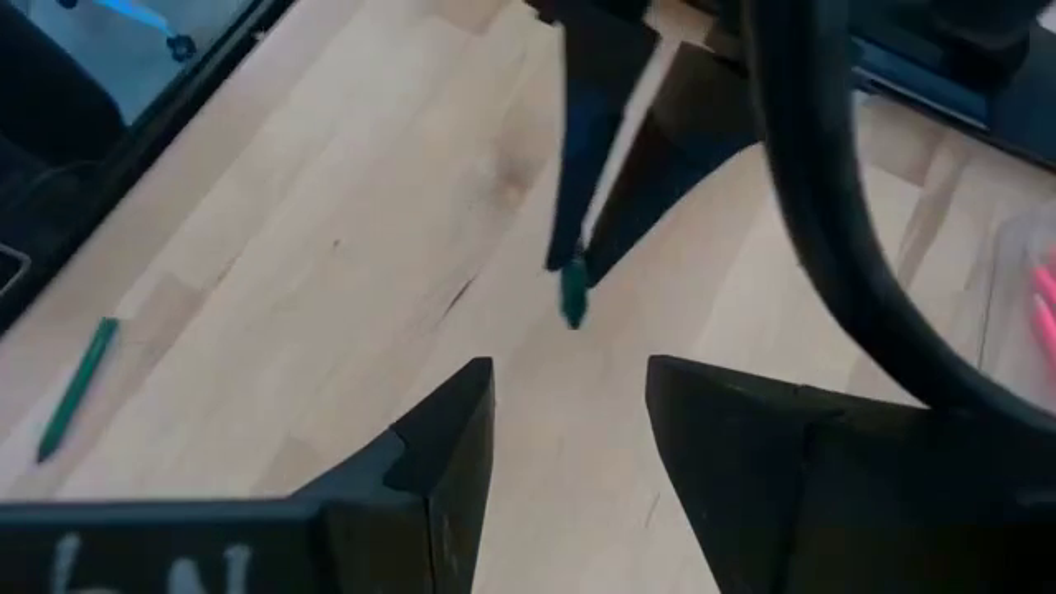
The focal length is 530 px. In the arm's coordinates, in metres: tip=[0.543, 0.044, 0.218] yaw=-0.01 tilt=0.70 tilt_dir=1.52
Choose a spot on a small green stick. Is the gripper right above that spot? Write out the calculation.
Small green stick: at (63, 413)
Where the gripper would land: (538, 450)
Gap right in the picture ~ -0.283 m
Gap up in the picture ~ 0.019 m
Picture right, in the arm's axes = (cos(yaw), sin(yaw)) = (cos(-0.01), sin(-0.01)) = (1.000, -0.010)
Picture up, in the arm's axes = (-sin(yaw), cos(yaw)) = (0.010, 1.000)
Move = gap right * picture right + gap up * picture up = -0.283 * (1.000, -0.010) + 0.019 * (0.010, 1.000) = (-0.283, 0.022) m
New position = tip + move = (0.543, 0.044) + (-0.283, 0.022) = (0.260, 0.066) m
Length of the move = sqrt((-0.283)**2 + 0.022**2) = 0.284 m
Lined up (within 0.02 m)? 0.284 >= 0.02, so no
